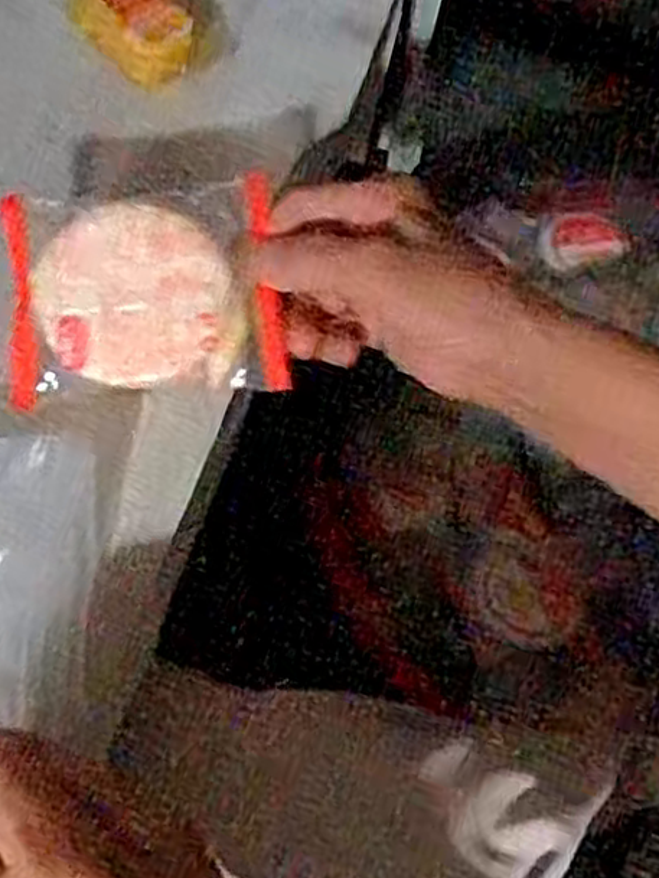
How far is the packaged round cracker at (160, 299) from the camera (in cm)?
40.0
